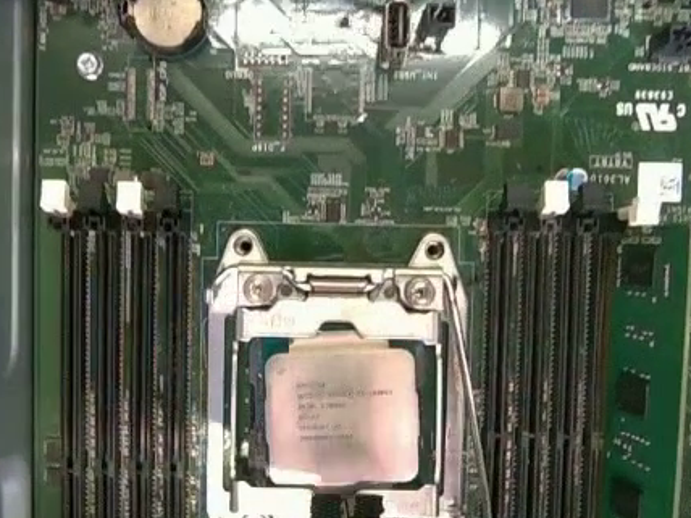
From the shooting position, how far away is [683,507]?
0.195 meters

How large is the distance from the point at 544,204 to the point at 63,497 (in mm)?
162

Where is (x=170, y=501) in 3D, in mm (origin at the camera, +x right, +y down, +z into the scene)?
(-52, 72, 186)

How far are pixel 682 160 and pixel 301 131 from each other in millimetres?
113

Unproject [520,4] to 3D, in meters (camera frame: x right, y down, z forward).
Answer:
(0.051, -0.075, 0.192)

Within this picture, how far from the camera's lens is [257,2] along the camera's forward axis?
18.8 centimetres

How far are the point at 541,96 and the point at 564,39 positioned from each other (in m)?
0.018

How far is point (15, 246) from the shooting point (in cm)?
17.8

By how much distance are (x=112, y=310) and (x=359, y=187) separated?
3.18 inches

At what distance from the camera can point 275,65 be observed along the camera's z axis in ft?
0.617

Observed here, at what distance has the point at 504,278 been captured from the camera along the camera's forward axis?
0.189 metres

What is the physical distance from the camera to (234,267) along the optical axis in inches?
7.25

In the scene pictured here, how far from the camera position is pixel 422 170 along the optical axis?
7.49 inches

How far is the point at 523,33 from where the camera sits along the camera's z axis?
192mm

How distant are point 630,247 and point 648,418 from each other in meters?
0.046

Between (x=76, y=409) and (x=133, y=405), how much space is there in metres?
0.017

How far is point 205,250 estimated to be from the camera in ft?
0.615

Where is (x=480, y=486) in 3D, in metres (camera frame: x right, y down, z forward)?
(0.040, 0.068, 0.191)
